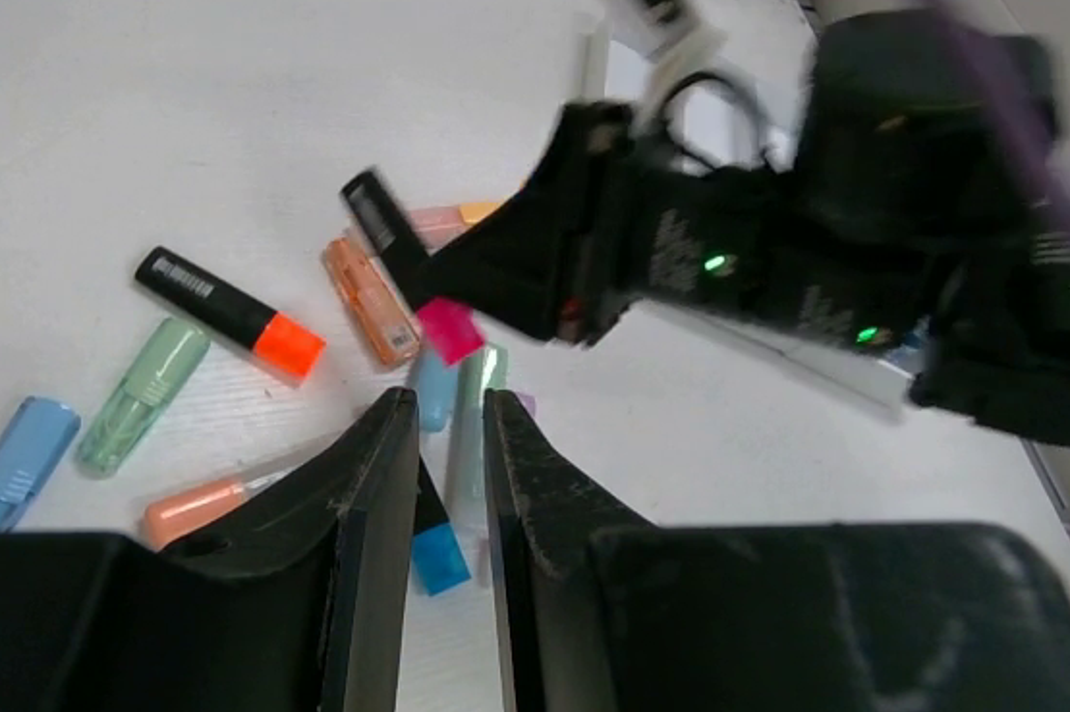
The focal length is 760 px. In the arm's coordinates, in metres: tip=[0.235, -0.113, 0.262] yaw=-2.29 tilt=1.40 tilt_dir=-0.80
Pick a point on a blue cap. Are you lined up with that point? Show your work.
Blue cap: pixel (431, 543)
Where the gripper would land, going straight down: (239, 592)
Error right in the image ~ 0.093 m
Error up in the image ~ 0.029 m
Image right, in the arm's axes = (cos(yaw), sin(yaw)) = (cos(-2.29), sin(-2.29)) = (-0.659, -0.752)
Image up, in the arm's axes = (-sin(yaw), cos(yaw)) = (0.752, -0.659)
Move = error right * image right + error up * image up = 0.093 * (-0.659, -0.752) + 0.029 * (0.752, -0.659) = (-0.039, -0.089) m
New position = tip + move = (0.235, -0.113) + (-0.039, -0.089) = (0.196, -0.202) m
Distance to move = sqrt((-0.039)**2 + (-0.089)**2) = 0.097 m
Lined up (within 0.02 m)? 0.097 >= 0.02, so no
